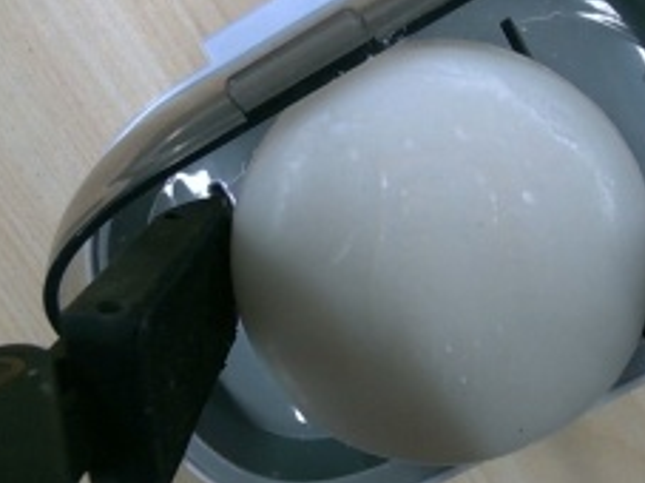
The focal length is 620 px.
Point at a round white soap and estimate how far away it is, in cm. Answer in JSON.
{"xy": [441, 240], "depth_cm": 7.5}
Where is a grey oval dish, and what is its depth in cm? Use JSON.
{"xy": [552, 1], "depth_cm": 10.8}
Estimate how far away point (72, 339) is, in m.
0.064
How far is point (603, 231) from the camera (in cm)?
7.8
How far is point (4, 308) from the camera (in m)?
0.166
